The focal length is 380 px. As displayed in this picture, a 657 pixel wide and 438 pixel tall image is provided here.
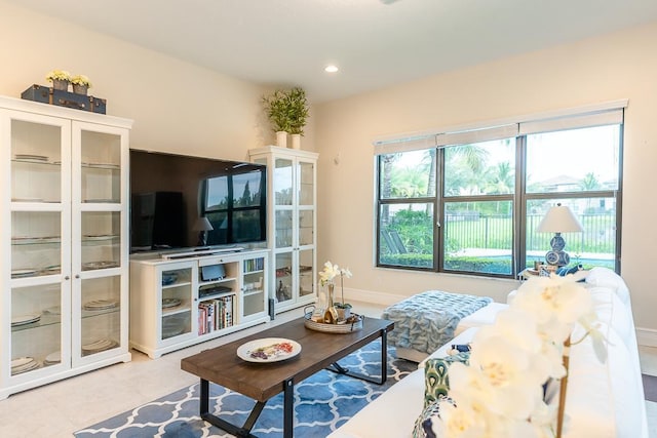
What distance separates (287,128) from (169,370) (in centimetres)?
300

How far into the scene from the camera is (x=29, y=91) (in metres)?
2.76

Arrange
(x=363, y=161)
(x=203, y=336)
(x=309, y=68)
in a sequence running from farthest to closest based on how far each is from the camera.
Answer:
(x=363, y=161), (x=309, y=68), (x=203, y=336)

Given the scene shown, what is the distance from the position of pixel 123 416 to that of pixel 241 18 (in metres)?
3.02

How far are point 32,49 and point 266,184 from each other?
7.71 ft

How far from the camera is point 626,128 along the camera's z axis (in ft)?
11.5

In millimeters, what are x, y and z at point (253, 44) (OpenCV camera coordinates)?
(-718, -1661, 3656)

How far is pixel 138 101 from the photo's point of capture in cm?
365

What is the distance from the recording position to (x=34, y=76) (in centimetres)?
302

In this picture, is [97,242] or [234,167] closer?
[97,242]

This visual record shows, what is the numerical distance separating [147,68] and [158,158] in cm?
102

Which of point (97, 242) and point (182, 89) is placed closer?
point (97, 242)

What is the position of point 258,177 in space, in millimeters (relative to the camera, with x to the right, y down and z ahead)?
(-796, -465, 4348)

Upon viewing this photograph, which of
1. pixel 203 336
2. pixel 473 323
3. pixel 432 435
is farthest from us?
pixel 203 336

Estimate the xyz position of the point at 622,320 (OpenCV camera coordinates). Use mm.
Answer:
(1129, 390, 1475)

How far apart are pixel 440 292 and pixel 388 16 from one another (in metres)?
2.44

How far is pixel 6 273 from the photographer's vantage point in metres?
2.57

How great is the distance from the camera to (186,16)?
3.13 meters

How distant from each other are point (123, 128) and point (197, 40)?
1115 mm

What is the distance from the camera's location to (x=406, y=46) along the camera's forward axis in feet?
12.2

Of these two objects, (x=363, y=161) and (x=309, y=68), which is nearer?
(x=309, y=68)

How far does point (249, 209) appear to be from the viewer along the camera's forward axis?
4.27 m

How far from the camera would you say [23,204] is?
8.60ft
